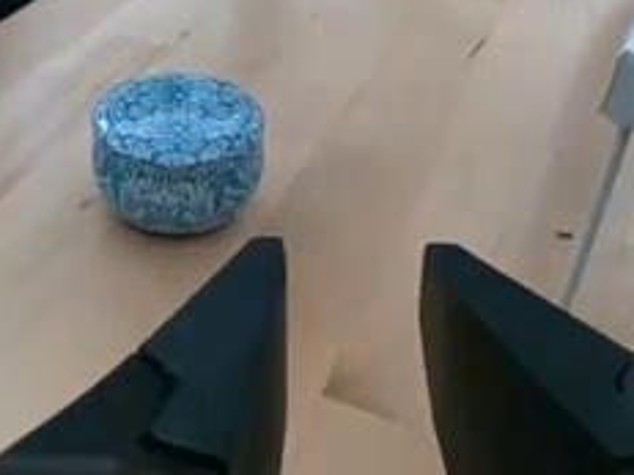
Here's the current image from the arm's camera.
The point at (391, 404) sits 27.3 cm from the camera.
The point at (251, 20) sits 46.3 cm from the camera.
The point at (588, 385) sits 7.2 cm from the camera.
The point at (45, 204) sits 33.2 cm from the camera.
